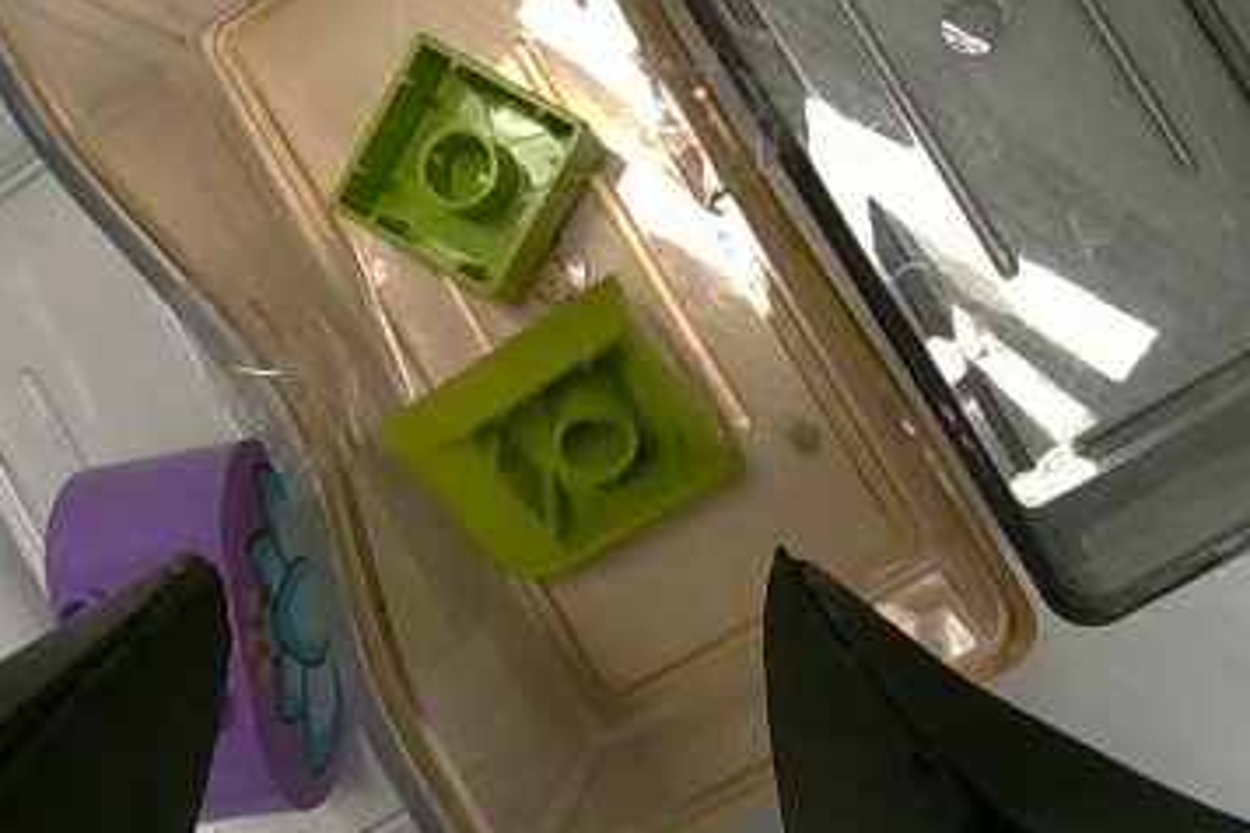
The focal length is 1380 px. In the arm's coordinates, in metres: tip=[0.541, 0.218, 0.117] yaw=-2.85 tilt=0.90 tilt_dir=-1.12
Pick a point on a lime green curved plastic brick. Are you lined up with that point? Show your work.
Lime green curved plastic brick: at (568, 435)
Spot straight below the gripper: (601, 536)
Offset right in the image ≈ -0.005 m
Offset up in the image ≈ 0.016 m
Image right, in the arm's axes = (cos(yaw), sin(yaw)) = (cos(-2.85), sin(-2.85)) = (-0.958, -0.287)
Image up, in the arm's axes = (-sin(yaw), cos(yaw)) = (0.287, -0.958)
Move = offset right × image right + offset up × image up = -0.005 × (-0.958, -0.287) + 0.016 × (0.287, -0.958) = (0.009, -0.014) m
Goal = tip + move = (0.541, 0.218) + (0.009, -0.014) = (0.550, 0.204) m
Distance to move = √(0.009² + (-0.014)²) = 0.017 m
Lined up (within 0.02 m)? 0.017 < 0.02, so yes
